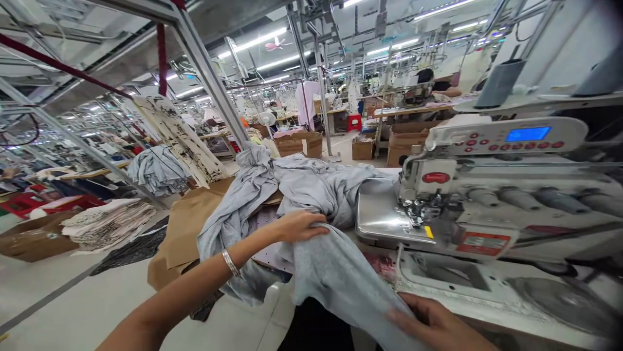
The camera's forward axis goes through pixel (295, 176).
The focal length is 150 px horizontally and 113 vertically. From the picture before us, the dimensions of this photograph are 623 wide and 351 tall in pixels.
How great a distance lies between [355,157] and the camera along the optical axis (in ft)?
7.28

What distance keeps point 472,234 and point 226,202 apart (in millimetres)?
542

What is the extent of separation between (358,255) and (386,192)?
19.6cm

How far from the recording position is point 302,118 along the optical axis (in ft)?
10.22

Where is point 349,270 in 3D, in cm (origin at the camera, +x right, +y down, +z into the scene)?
(10.1, 23.1, 28.4)

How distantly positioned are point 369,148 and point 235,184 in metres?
2.00

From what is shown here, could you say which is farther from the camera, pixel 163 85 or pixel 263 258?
pixel 163 85

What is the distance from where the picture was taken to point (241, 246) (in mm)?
271

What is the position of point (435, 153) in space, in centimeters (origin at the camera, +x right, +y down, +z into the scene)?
(20.3, -4.5, 22.1)

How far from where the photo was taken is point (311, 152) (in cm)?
215.7

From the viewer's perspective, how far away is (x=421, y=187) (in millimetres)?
251

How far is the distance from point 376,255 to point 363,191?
18.6 cm

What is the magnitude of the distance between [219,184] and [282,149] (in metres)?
1.58

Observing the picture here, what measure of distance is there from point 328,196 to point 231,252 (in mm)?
251

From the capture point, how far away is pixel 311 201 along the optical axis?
0.37 m

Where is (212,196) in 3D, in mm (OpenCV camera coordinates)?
(-350, 114, 646)

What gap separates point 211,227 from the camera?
0.39 m

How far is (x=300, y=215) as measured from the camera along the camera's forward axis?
30.0cm

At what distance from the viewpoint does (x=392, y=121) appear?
6.111 feet
